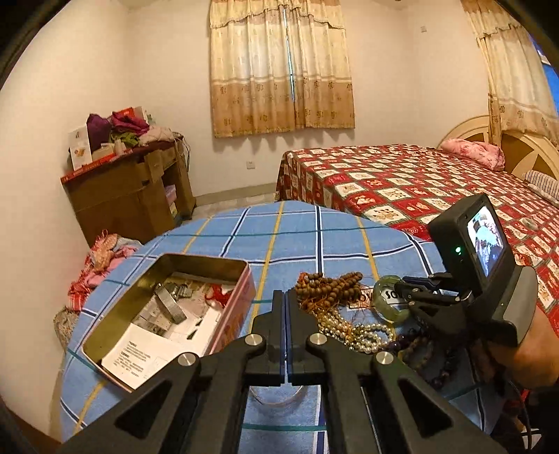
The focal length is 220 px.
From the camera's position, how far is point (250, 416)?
13.9 centimetres

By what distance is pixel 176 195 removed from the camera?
1801 millimetres

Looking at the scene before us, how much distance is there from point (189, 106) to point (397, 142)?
2.447m

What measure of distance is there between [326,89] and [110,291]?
2381 mm

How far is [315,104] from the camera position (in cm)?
185.9

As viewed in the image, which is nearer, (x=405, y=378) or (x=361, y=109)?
(x=405, y=378)

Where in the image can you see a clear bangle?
(274, 404)

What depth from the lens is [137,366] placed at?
17.3 centimetres

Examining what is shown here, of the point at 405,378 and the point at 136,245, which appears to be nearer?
the point at 405,378

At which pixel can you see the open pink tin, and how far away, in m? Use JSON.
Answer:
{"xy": [241, 290], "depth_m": 0.232}

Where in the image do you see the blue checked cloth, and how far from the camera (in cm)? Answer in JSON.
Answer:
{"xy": [296, 237], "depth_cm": 37.4}

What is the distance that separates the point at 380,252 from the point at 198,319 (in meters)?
0.277

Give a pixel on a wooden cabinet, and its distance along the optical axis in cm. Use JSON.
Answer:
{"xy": [129, 188], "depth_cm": 93.8}

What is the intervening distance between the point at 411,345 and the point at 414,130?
9.759 feet

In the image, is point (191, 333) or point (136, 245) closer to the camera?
point (191, 333)

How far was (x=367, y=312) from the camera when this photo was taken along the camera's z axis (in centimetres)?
22.9

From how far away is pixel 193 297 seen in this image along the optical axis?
27.4 centimetres

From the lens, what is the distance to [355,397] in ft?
0.157

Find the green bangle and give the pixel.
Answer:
[387,307]

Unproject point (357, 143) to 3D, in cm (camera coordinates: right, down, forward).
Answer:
(88.5, -114.1, 222.3)

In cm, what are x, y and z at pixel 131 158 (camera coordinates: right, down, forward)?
(-79.1, -43.6, 86.4)

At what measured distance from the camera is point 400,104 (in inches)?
77.20
